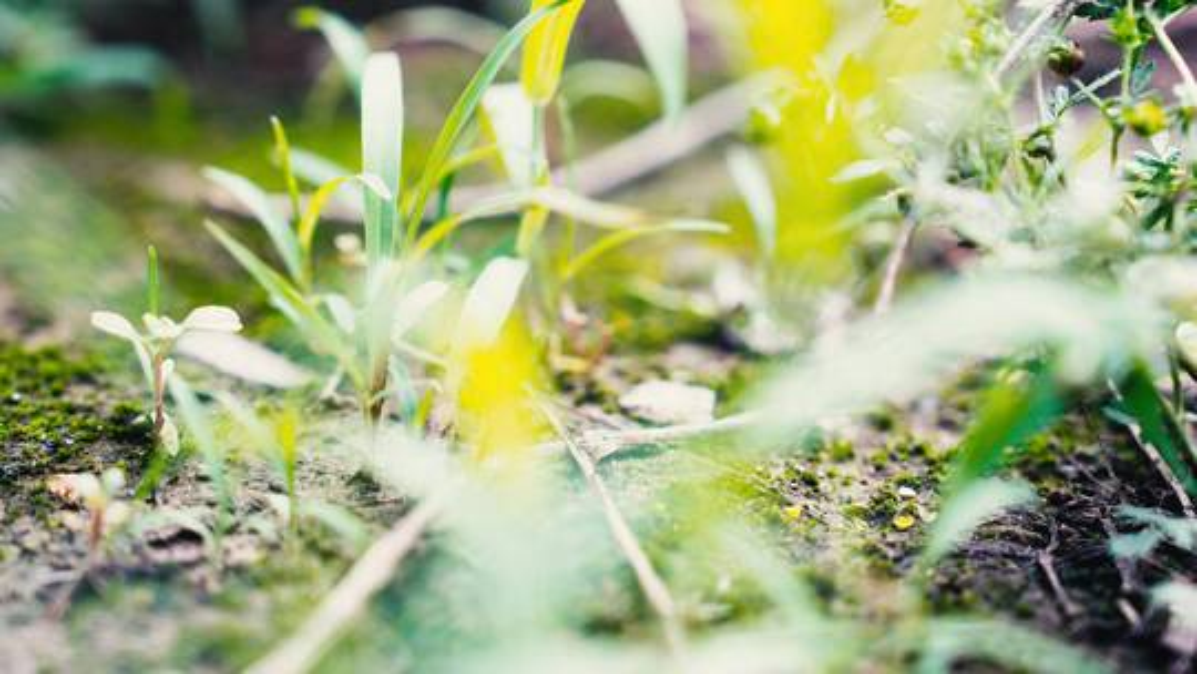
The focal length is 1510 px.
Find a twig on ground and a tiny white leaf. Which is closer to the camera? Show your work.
Twig on ground: pixel (626, 542), depth ≈ 21.3 cm
Tiny white leaf: pixel (513, 131), depth ≈ 26.4 cm
Compare the depths: 21.3 < 26.4
Closer to the camera: twig on ground
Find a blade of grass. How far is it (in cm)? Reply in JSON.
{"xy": [382, 149], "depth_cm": 22.9}
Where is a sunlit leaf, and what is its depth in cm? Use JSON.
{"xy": [262, 216], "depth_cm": 24.7}
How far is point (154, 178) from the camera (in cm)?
34.8
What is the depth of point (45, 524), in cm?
21.6
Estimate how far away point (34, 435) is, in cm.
23.7
